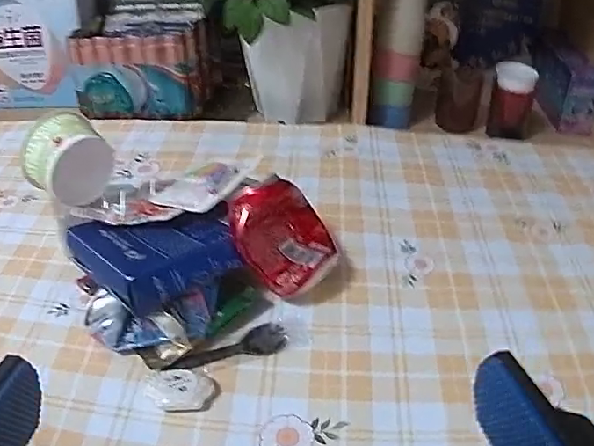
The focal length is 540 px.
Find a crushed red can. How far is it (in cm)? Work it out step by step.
Pixel: (280, 239)
Edges: (244, 187), (314, 285)
Span in the image = sqrt((314 - 244)^2 + (285 - 187)^2) = 120 px
Physical span ≈ 10.1 cm
Depth = focal length * physical span / span in the image = 540 * 10.1 / 120 = 45.5 cm
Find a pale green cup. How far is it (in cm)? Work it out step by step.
Pixel: (66, 165)
Edges: (42, 190), (94, 127)
Span in the image = sqrt((94 - 42)^2 + (190 - 127)^2) = 82 px
Physical span ≈ 7.5 cm
Depth = focal length * physical span / span in the image = 540 * 7.5 / 82 = 49.4 cm
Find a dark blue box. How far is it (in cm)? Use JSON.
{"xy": [154, 261], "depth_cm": 41.8}
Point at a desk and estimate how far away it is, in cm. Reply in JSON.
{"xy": [435, 313], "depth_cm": 46.2}
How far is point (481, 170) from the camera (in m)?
0.660
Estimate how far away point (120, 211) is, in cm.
49.4
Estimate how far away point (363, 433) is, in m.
0.366
